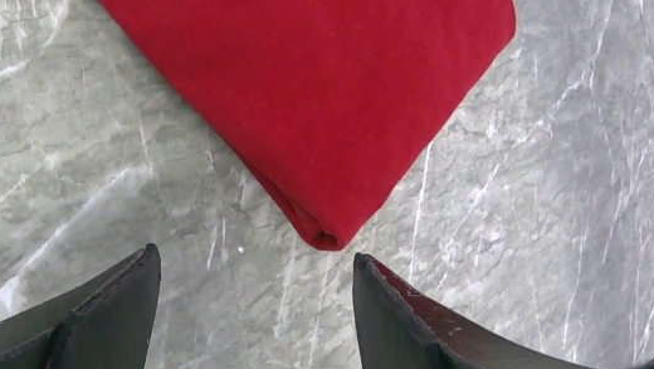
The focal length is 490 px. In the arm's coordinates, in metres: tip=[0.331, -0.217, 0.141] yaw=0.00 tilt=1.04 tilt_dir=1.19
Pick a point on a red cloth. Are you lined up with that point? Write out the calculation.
Red cloth: pixel (325, 27)
Where the gripper would land, going straight down: (136, 245)
Error right in the picture ~ 0.095 m
Error up in the picture ~ 0.124 m
Picture right, in the arm's axes = (cos(yaw), sin(yaw)) = (cos(0.00), sin(0.00)) = (1.000, 0.000)
Picture up, in the arm's axes = (-sin(yaw), cos(yaw)) = (0.000, 1.000)
Move = error right * picture right + error up * picture up = 0.095 * (1.000, 0.000) + 0.124 * (0.000, 1.000) = (0.095, 0.124) m
Goal = tip + move = (0.331, -0.217) + (0.095, 0.124) = (0.426, -0.093) m
Distance to move = sqrt(0.095**2 + 0.124**2) = 0.156 m
Lined up (within 0.02 m)? 0.156 >= 0.02, so no
